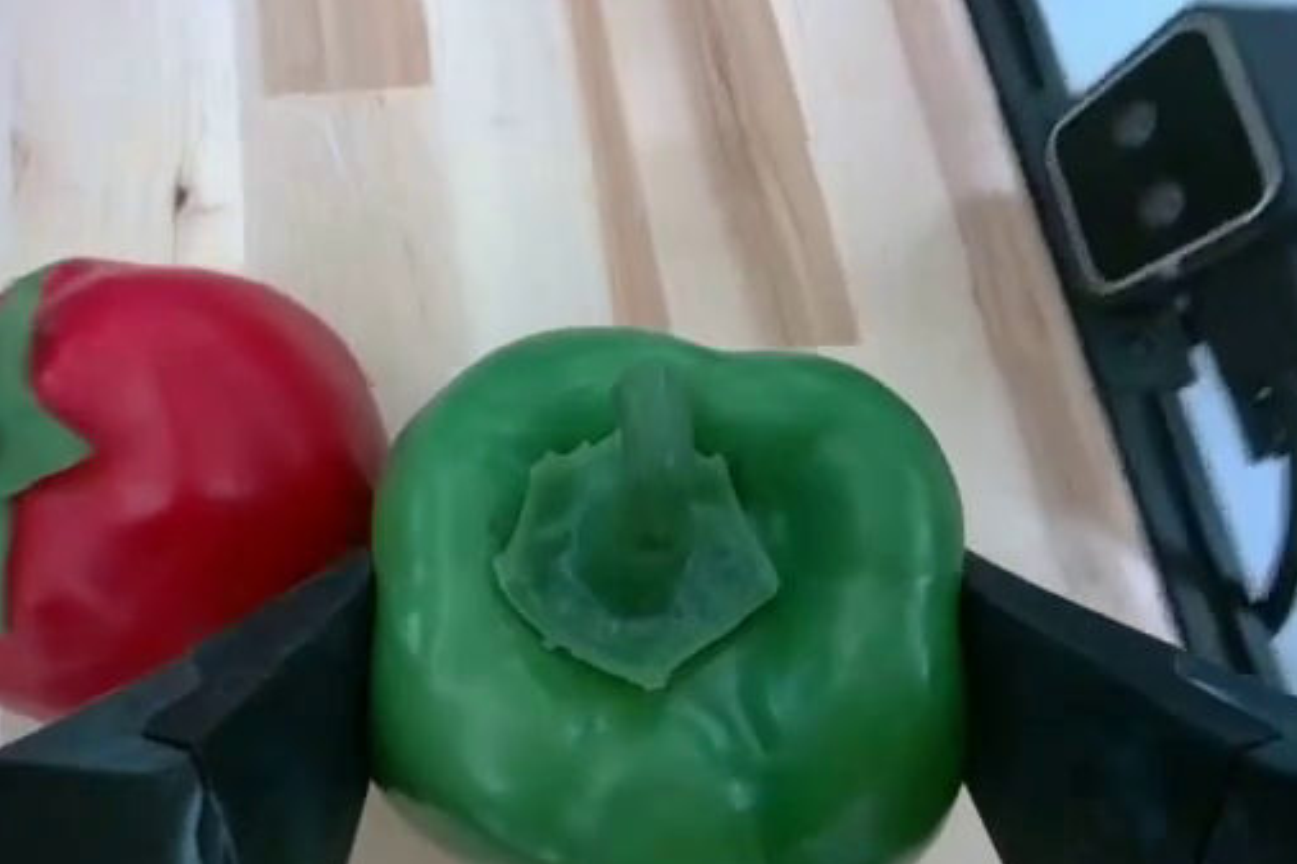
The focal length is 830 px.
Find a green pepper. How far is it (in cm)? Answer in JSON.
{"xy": [667, 606], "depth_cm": 8.5}
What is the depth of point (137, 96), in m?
0.18
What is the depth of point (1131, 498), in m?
0.18
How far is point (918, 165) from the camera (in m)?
0.20
